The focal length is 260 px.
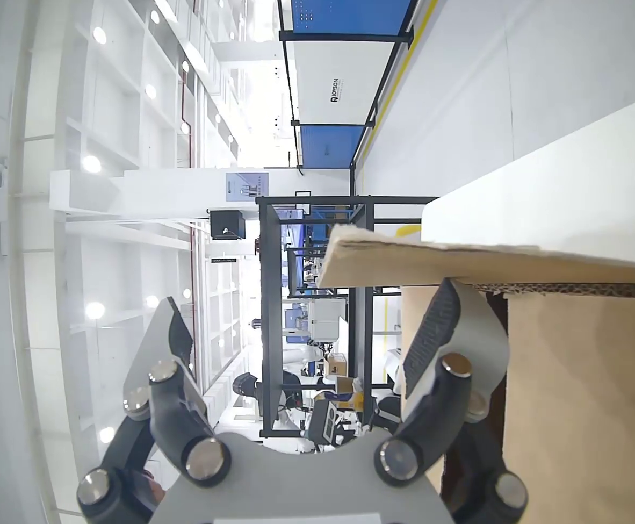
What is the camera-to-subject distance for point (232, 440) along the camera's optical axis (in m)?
0.060

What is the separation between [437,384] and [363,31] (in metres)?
2.978

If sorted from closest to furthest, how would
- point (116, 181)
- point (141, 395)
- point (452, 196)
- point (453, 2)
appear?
1. point (141, 395)
2. point (452, 196)
3. point (453, 2)
4. point (116, 181)

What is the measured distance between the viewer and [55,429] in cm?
293.3

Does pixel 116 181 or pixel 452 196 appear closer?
pixel 452 196

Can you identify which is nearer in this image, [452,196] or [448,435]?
[448,435]

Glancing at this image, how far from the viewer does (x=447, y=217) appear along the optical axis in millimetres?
541

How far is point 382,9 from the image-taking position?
1996 millimetres

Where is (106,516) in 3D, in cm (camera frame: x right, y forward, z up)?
(-4.9, 5.2, -5.9)

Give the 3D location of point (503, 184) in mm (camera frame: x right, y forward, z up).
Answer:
(273, 376, 112)

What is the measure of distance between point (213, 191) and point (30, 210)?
7.367 ft

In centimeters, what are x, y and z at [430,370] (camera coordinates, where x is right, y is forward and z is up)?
(3.2, 7.2, -3.1)

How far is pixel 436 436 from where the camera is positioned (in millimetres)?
59

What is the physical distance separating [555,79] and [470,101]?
613 mm

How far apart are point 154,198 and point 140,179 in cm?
36.6

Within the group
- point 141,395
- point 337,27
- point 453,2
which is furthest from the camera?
point 337,27

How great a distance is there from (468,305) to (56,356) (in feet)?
15.064

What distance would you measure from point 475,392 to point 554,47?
4.894 feet

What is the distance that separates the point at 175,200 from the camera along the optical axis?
390.5 centimetres

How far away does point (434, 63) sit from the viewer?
6.355 ft

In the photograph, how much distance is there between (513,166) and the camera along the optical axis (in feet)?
1.167

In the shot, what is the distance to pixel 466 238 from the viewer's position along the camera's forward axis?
1.555 feet

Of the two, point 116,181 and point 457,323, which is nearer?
point 457,323
